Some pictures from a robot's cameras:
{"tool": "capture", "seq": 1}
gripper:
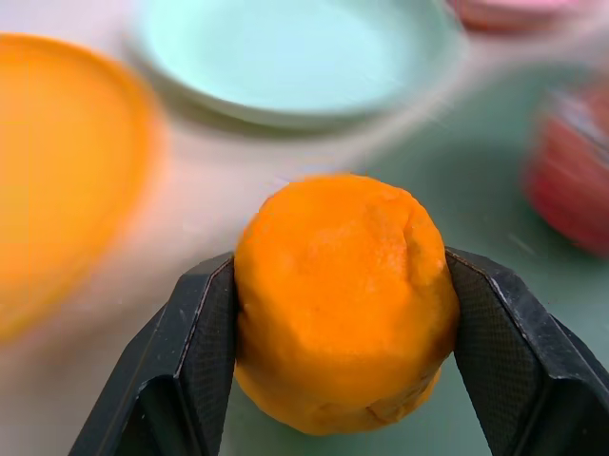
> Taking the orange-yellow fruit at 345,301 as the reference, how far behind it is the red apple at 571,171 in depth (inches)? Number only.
2.2
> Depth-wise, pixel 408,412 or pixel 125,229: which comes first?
pixel 408,412
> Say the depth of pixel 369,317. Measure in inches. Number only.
3.1
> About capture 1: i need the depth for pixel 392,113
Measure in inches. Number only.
8.4
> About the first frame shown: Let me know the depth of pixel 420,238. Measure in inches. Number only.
3.5
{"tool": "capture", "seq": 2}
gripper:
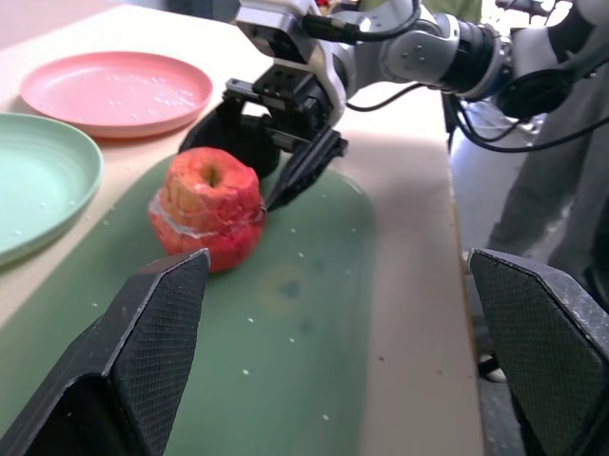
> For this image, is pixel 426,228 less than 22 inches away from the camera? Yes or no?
Yes
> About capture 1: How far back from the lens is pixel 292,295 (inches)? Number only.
3.2
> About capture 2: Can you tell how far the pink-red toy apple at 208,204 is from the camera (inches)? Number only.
8.6
